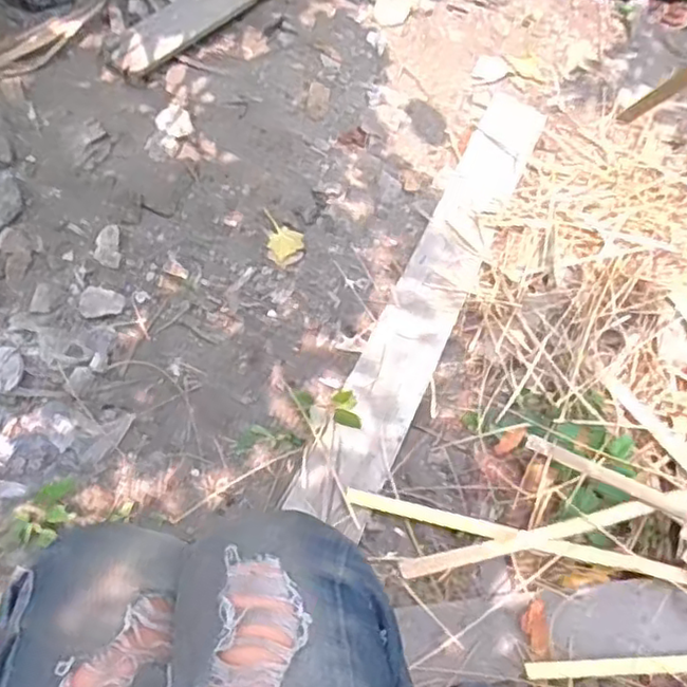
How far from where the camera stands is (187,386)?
3.348 ft

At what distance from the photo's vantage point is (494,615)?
82.5cm

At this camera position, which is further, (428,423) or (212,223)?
(212,223)

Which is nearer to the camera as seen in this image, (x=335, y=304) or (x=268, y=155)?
(x=335, y=304)

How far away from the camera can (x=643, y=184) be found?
1233mm

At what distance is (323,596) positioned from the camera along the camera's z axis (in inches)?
15.11

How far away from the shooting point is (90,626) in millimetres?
399

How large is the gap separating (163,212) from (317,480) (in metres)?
0.533

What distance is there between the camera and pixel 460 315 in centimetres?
110.4

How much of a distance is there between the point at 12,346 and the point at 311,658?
32.14 inches

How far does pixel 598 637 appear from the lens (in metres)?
0.820

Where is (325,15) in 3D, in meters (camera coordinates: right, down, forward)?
(-0.037, -0.625, 1.377)

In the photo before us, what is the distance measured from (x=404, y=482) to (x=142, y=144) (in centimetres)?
71.8

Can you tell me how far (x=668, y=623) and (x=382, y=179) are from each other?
80.0 cm

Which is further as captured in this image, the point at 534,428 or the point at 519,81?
the point at 519,81

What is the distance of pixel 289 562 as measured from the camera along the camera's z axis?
38.6cm

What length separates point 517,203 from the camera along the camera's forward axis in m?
1.208

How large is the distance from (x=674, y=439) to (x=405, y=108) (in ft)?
2.413

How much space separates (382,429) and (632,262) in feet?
1.567

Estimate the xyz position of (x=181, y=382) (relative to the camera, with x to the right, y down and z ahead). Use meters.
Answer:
(-0.239, 0.057, 1.024)

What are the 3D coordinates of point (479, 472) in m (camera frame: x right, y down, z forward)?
(0.186, 0.179, 0.969)

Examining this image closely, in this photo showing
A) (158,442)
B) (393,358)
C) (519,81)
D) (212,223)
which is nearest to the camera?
(158,442)

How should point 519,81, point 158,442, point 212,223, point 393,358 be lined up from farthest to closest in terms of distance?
point 519,81 → point 212,223 → point 393,358 → point 158,442
